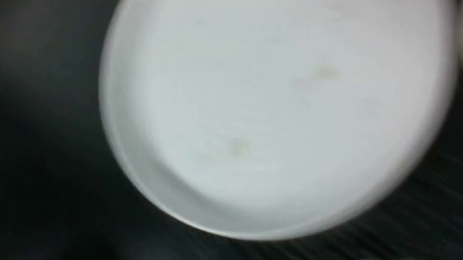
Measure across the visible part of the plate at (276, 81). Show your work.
Real size ≈ 18.8 cm
Edge pixels: (100, 88), (452, 88)
Size in the image = 452 - 100 = 352 px
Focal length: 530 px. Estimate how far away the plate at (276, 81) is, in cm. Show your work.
Distance from the camera = focal length · real size / size in the image = 530 · 18.8 / 352 = 28.3 cm
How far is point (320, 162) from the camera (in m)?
0.26
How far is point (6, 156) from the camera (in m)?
0.38
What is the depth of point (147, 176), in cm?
29.7
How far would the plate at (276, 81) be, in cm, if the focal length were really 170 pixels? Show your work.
Distance from the camera = focal length · real size / size in the image = 170 · 18.8 / 352 = 9.1 cm
